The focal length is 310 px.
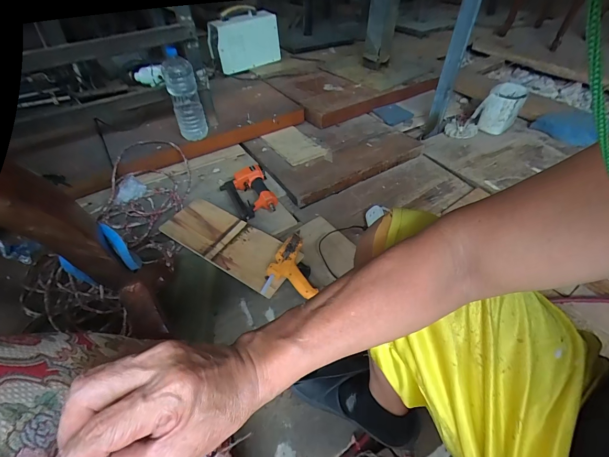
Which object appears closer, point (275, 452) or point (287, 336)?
point (287, 336)

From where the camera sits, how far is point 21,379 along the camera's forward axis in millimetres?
227

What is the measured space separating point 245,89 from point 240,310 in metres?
1.281

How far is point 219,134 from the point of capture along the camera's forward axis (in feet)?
4.498

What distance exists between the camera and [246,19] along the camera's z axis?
2.079 m

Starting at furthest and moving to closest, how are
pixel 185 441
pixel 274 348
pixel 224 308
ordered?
1. pixel 224 308
2. pixel 274 348
3. pixel 185 441

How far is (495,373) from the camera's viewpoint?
307 mm

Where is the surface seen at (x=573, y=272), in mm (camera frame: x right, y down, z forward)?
(182, 30, 213)

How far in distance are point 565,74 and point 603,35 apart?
356mm

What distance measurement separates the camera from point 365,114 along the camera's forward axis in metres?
1.531

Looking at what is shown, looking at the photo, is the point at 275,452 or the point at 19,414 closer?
the point at 19,414

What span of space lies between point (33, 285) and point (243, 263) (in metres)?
0.563

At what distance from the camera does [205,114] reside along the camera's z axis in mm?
1320

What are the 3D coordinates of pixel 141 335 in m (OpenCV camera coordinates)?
(-0.275, 0.179, 0.529)

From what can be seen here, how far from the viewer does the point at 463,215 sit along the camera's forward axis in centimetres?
27.2

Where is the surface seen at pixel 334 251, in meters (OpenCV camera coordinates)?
(0.088, 0.066, 0.915)

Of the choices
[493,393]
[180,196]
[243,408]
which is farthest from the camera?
[180,196]

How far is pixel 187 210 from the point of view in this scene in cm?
100.5

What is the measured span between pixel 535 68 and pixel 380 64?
106.3cm

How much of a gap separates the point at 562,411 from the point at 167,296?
0.776m

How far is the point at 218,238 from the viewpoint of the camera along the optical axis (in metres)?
0.940

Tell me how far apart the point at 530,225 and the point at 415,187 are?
0.962 metres

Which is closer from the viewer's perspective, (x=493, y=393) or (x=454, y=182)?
(x=493, y=393)
